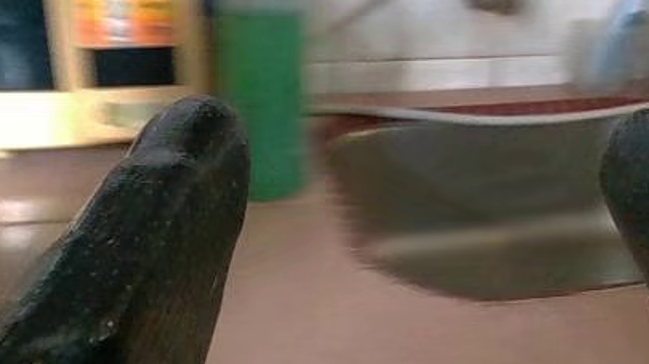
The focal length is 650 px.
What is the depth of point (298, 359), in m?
0.30
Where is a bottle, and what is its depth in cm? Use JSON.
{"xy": [260, 32], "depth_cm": 42.8}
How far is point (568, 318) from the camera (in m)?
0.34
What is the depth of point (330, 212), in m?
0.46
